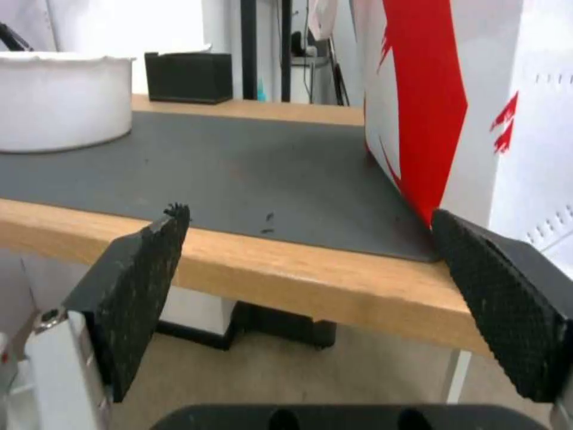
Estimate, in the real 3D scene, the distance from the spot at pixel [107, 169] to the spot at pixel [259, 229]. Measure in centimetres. Approximately 25 cm.
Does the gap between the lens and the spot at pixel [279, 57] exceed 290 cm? no
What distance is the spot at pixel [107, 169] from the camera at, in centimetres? About 38 cm.
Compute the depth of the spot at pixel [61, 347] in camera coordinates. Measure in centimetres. Estimated at 7 cm.
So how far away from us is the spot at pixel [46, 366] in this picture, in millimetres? 64 mm, roughly.
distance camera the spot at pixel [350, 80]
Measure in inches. Roughly 114 in from the viewpoint.
